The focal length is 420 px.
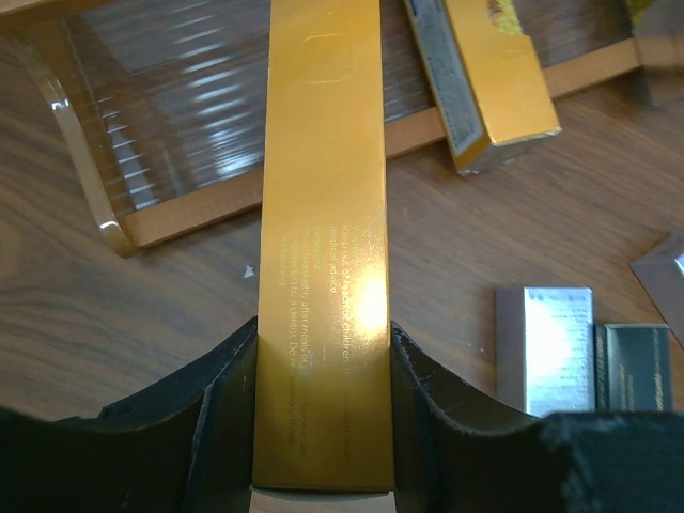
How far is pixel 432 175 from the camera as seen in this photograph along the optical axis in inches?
11.17

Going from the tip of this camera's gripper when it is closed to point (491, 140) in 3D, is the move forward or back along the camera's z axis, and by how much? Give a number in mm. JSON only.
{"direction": "forward", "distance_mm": 65}

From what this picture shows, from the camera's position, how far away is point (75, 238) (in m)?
0.258

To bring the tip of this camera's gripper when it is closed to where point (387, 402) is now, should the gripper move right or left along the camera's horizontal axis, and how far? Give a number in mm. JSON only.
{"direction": "right", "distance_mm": 19}

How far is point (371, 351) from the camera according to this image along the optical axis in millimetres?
119

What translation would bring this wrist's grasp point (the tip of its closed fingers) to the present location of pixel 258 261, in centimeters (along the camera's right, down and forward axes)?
(-5.0, -2.4, 12.0)

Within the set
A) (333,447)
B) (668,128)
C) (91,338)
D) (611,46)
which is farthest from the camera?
(668,128)

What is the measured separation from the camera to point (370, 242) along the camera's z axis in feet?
0.411

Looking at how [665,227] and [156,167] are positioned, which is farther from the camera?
[665,227]

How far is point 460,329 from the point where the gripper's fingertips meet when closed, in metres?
0.154

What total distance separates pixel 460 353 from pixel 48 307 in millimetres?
262

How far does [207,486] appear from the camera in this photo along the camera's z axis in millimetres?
79

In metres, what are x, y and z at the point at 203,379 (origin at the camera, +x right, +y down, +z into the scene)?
(-0.031, 0.026, 0.089)

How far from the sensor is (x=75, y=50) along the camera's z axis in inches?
10.37

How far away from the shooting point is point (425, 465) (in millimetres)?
71

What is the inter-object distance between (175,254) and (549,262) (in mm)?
250

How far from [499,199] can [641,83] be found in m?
0.145

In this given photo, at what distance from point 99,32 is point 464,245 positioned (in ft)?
0.910

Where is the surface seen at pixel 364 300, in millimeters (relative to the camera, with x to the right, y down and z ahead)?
(5, 12, 123)

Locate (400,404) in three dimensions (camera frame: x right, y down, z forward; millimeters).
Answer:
(13, 36, 104)

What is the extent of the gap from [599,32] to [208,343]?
1.109 feet

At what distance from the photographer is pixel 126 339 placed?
257 millimetres

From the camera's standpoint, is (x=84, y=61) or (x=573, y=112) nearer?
(x=84, y=61)

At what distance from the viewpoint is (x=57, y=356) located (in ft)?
0.826

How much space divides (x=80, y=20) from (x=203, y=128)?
107mm

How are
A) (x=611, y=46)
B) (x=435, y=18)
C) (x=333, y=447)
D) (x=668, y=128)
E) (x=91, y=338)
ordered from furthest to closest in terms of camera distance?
(x=668, y=128), (x=611, y=46), (x=91, y=338), (x=435, y=18), (x=333, y=447)

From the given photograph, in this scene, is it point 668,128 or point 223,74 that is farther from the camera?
point 668,128
